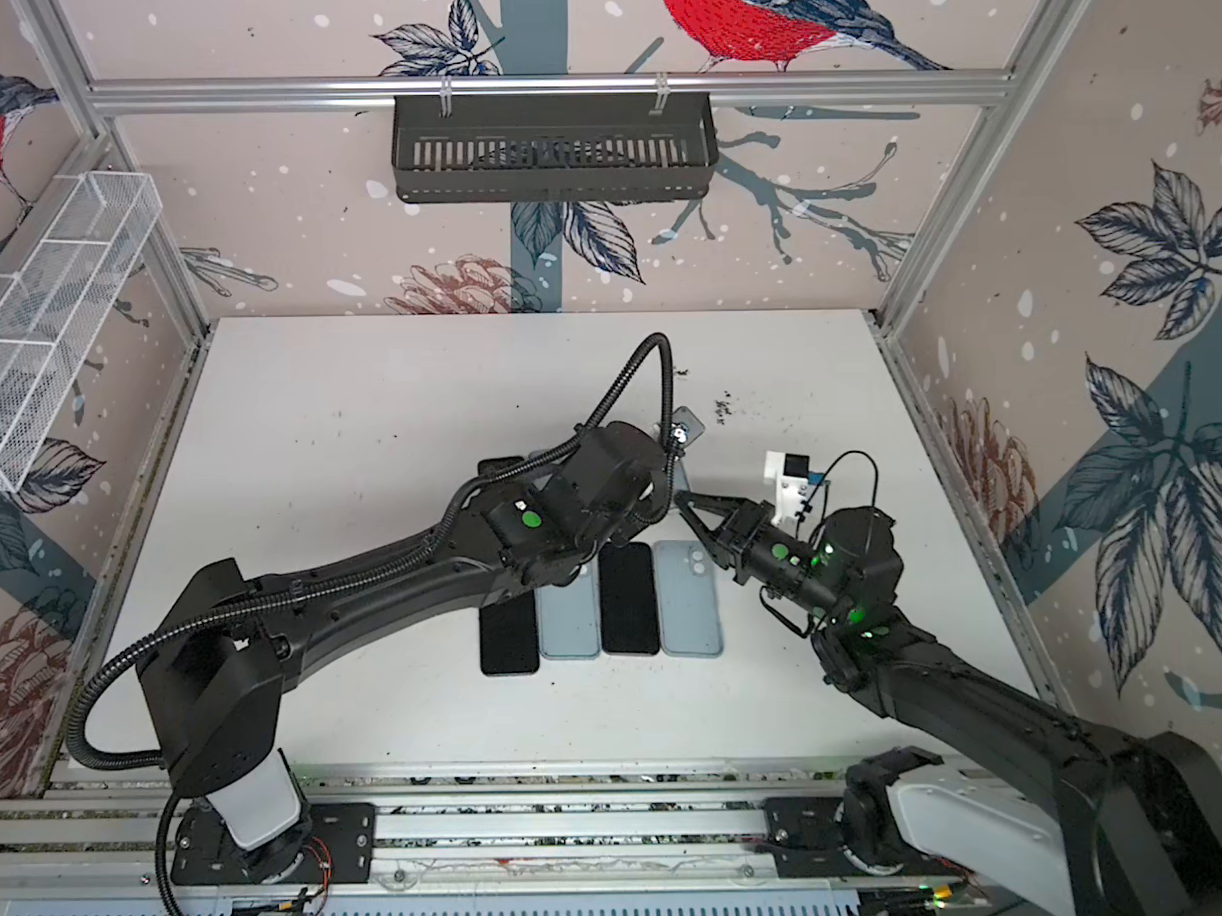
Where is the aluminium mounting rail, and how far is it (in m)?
(582, 816), 0.773 m
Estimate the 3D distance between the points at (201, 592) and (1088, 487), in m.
0.949
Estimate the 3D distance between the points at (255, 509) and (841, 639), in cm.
74.2
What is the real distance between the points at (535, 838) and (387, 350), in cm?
74.9
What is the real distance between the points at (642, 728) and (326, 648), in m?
0.498
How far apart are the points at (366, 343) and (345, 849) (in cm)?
74.8
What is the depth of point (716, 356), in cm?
120.4
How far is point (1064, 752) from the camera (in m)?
0.465
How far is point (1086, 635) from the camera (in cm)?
85.3
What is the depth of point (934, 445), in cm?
113.6
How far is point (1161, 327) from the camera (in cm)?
73.8
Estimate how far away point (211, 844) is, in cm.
74.1
